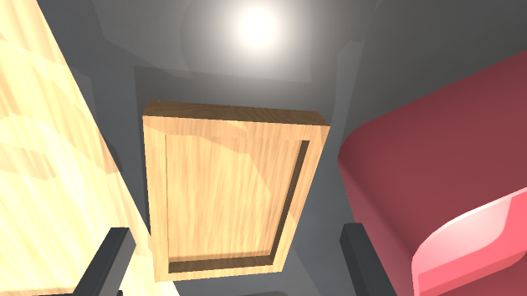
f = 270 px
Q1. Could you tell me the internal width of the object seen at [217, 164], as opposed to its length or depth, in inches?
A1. 2.7

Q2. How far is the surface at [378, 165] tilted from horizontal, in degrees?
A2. 90

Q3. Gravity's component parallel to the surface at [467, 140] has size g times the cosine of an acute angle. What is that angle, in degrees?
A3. 0

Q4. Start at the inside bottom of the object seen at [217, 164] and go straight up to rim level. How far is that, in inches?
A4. 0.3

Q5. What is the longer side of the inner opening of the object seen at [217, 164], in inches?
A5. 3.9

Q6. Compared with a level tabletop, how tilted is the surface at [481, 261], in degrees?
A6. 0

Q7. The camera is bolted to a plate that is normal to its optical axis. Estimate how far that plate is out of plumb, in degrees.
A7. 55

